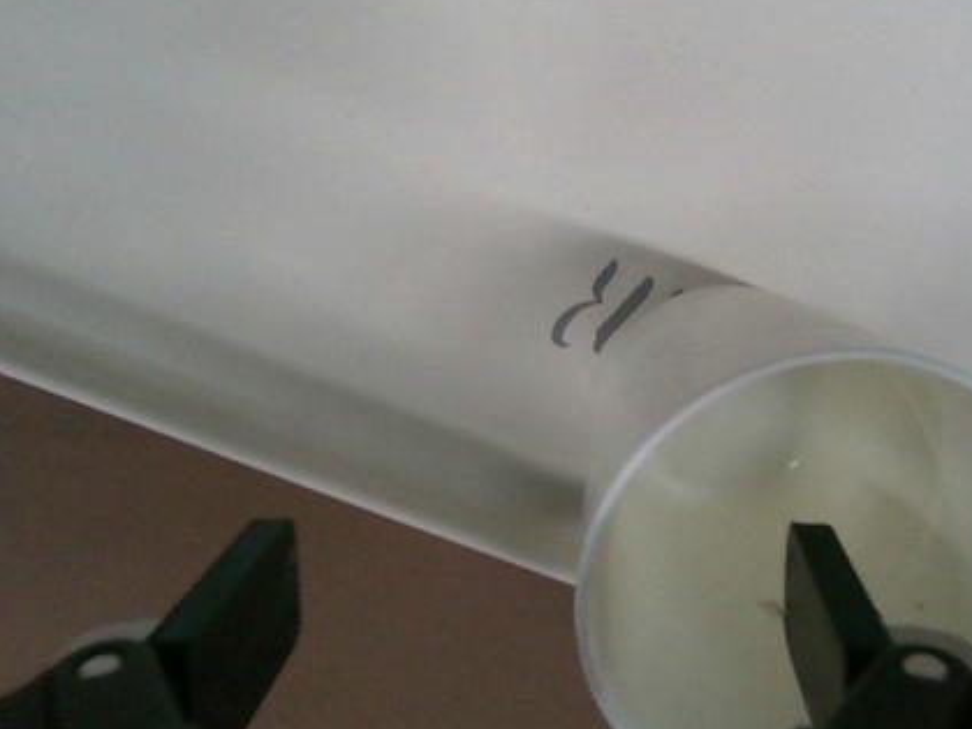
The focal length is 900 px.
In this wrist-cam shot, is the tray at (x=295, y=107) on the left or the right side of the fingers?
I'd say left.
fingertips to the white cup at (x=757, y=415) under 5 cm? Return a boolean.
False
Estimate how far from the lens the tray is. I need it in cm.
Its depth is about 19.2 cm.
